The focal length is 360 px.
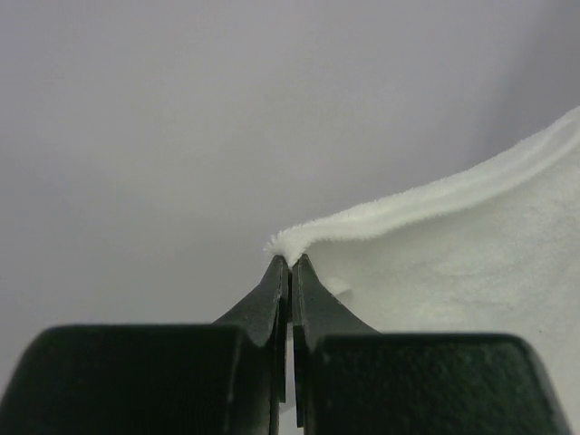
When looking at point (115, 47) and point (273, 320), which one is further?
point (115, 47)

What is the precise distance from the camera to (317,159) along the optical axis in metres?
0.33

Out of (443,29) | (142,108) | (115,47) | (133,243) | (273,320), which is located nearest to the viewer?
(273,320)

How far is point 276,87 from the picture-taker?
28.2 centimetres

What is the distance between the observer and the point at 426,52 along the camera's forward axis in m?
0.33

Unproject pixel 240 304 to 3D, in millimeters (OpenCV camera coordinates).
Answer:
(-14, 22, 94)

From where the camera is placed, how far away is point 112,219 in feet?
0.90

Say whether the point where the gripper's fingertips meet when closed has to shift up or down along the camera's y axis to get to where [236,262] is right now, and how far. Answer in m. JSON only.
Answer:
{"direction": "down", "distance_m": 0.024}

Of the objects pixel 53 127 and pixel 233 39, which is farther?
pixel 233 39

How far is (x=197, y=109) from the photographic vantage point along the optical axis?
0.863 ft

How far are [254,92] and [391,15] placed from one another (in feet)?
0.44

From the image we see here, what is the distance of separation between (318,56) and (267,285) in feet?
0.77

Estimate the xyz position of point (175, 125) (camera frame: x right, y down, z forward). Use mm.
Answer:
(-89, -69, 262)

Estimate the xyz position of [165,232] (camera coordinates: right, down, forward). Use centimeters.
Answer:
(-11.0, 1.1, 30.1)

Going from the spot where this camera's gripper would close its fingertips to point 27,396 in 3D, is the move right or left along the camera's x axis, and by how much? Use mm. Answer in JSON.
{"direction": "left", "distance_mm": 21}

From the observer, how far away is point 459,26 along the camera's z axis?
330 mm

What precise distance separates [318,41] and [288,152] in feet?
0.30

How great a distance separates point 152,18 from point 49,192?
13.8cm

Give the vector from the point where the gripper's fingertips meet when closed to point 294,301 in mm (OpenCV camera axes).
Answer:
(2, 4, -51)

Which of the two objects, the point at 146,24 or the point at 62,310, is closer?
the point at 146,24

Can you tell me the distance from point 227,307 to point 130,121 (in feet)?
0.69

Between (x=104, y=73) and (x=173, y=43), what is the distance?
49mm

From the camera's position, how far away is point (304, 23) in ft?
0.87

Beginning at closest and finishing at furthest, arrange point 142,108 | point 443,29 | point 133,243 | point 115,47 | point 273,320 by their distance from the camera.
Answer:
point 273,320
point 115,47
point 142,108
point 133,243
point 443,29

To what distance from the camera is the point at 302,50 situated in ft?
0.90

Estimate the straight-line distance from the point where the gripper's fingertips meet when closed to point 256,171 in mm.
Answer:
175

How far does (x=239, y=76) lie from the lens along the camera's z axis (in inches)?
10.43
